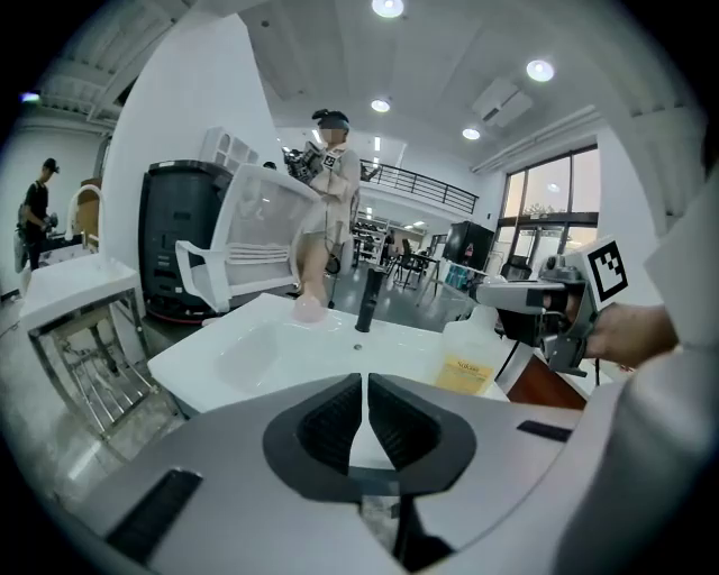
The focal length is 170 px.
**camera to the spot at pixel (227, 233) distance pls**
508 mm

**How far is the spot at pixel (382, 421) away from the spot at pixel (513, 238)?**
5884 mm

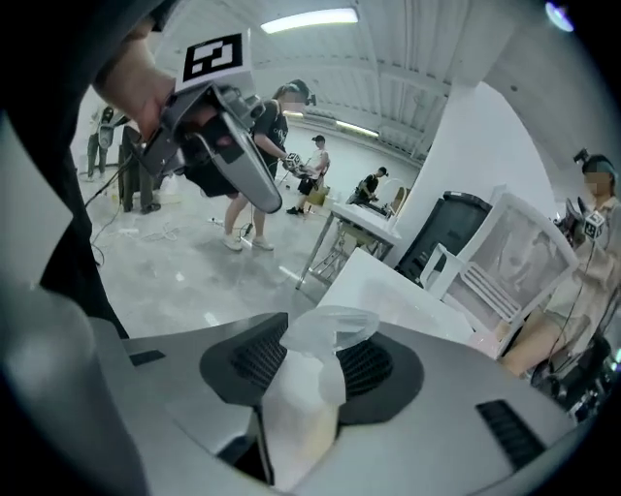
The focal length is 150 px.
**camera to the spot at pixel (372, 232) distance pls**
852 mm

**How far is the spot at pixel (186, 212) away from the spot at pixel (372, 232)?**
2323 mm

